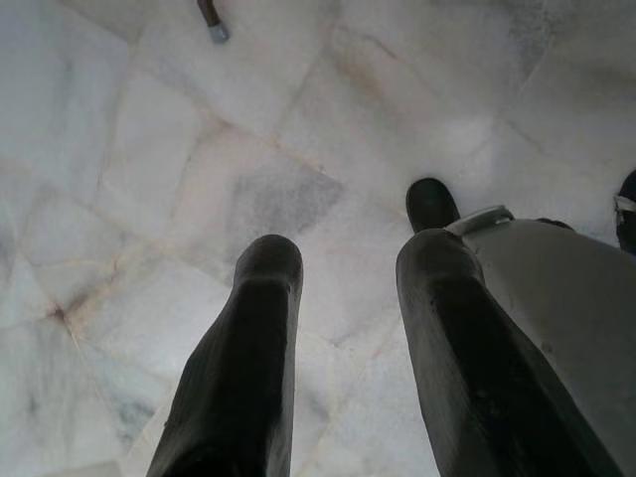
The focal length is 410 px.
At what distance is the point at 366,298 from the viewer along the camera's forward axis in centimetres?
61.8

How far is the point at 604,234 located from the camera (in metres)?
0.548

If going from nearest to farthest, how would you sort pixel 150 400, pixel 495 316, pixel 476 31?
pixel 495 316 < pixel 476 31 < pixel 150 400

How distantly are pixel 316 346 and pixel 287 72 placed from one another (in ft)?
1.387

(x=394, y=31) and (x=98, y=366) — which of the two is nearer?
(x=394, y=31)

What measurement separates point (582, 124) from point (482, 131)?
0.419 feet

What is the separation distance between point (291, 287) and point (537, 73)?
0.579 m

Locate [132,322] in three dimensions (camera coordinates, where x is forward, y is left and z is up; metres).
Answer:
(0.692, 0.329, -0.147)

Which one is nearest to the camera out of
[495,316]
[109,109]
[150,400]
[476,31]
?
[495,316]

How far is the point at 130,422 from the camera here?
729 mm

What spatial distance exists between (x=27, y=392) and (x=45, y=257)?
0.278 metres

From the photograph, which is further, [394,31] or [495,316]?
[394,31]

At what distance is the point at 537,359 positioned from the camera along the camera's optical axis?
0.063 m

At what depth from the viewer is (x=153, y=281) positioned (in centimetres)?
67.2

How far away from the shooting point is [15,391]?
76.5cm

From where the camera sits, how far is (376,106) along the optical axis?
0.565 m

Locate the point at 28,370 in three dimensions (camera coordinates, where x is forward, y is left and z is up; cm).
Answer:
(75.1, 55.6, -25.1)

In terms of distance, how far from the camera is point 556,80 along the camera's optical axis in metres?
0.522

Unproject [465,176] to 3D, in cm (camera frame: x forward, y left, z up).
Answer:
(56.2, -20.4, 8.7)

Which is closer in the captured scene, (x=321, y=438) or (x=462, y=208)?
(x=462, y=208)

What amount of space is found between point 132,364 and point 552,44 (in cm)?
82.0

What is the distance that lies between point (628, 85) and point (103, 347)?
90.2 cm

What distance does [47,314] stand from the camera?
2.367 ft
